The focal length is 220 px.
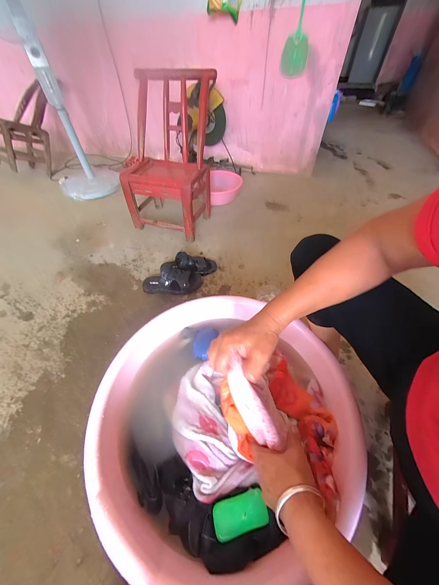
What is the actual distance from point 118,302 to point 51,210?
0.895m

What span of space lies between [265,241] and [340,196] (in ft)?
2.161

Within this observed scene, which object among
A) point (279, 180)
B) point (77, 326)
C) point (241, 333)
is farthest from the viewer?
point (279, 180)

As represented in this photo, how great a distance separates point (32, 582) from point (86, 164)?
1.909 metres

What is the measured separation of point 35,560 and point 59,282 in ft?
2.961

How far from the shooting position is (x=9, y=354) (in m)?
0.796

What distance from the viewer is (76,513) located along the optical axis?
0.527 m

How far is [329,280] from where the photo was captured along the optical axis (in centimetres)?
33.1

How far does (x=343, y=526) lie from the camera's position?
1.208 ft

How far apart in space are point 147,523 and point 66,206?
162.6 cm

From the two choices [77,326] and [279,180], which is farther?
[279,180]

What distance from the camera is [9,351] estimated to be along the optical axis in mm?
804

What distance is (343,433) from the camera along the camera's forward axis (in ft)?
1.536

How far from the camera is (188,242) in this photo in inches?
46.99

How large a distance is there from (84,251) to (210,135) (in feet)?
3.812

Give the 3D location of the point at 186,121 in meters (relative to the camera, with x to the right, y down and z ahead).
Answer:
(-0.167, -0.849, 1.079)

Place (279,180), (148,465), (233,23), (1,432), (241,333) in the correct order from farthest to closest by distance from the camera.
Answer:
(279,180)
(233,23)
(1,432)
(148,465)
(241,333)

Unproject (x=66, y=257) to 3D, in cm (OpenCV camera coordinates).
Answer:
(-79.0, -17.9, 112.0)

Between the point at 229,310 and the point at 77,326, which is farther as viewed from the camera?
the point at 77,326

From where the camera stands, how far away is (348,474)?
1.367 ft

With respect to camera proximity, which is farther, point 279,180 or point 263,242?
point 279,180

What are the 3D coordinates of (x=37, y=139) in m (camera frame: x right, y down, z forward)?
(-1.315, -1.105, 1.563)

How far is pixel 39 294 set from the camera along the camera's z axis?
96.9 centimetres
